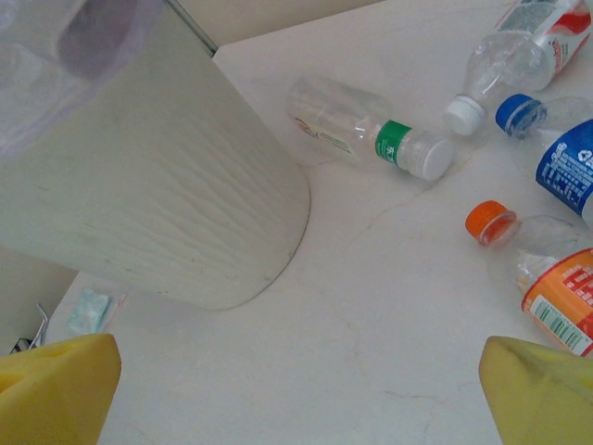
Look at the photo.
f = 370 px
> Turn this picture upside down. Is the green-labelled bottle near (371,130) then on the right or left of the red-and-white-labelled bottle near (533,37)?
Right.
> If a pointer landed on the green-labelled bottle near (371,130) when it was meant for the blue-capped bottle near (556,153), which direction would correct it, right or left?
Right.
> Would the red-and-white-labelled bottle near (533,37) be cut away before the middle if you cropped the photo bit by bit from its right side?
Yes.
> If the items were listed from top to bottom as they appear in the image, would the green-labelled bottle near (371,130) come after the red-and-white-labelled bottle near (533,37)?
Yes.
